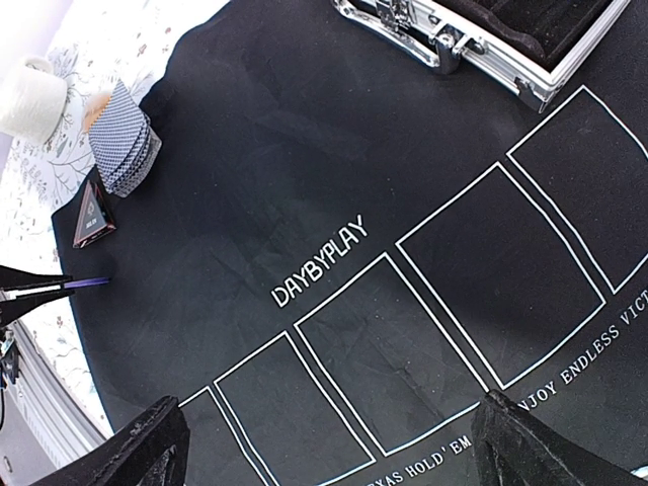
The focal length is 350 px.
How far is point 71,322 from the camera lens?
0.292m

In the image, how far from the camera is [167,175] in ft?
0.804

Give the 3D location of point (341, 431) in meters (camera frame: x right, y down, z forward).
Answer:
(0.009, 0.110, 0.178)

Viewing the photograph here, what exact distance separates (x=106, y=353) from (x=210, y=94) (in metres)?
0.233

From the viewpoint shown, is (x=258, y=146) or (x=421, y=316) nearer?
(x=421, y=316)

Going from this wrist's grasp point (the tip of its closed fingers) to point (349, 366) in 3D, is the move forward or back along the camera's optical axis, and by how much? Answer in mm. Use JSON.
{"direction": "forward", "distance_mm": 88}

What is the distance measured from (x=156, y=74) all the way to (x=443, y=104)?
0.258 metres

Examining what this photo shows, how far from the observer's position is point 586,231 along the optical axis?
0.467 ft

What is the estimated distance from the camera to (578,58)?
0.385ft

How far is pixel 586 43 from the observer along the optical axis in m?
0.113

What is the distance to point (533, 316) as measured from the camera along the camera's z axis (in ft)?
0.490

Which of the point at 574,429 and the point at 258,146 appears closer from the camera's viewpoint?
the point at 574,429

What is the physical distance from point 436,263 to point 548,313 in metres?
0.065

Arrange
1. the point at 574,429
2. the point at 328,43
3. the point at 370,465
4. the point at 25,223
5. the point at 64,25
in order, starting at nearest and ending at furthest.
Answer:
the point at 574,429 → the point at 370,465 → the point at 328,43 → the point at 25,223 → the point at 64,25

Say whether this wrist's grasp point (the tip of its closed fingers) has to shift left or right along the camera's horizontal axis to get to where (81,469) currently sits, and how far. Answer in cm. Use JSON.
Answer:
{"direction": "left", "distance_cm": 5.4}

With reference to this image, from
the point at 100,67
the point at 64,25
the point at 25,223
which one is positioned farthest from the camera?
the point at 64,25

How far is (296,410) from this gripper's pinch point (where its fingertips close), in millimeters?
109

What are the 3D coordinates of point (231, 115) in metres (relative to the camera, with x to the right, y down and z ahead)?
(-0.067, -0.088, 0.227)

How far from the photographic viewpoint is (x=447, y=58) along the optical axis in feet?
0.507

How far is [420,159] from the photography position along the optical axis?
7.00 inches

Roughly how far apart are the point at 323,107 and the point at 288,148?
33 millimetres

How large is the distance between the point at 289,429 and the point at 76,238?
26.8 cm

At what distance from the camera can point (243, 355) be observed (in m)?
0.205

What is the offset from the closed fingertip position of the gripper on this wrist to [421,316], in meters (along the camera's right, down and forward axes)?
(0.048, -0.013, 0.077)

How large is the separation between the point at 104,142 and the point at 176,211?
107 millimetres

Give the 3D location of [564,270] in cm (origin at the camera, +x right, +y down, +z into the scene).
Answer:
(12.0, 1.5, 14.5)

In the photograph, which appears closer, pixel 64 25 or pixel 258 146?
pixel 258 146
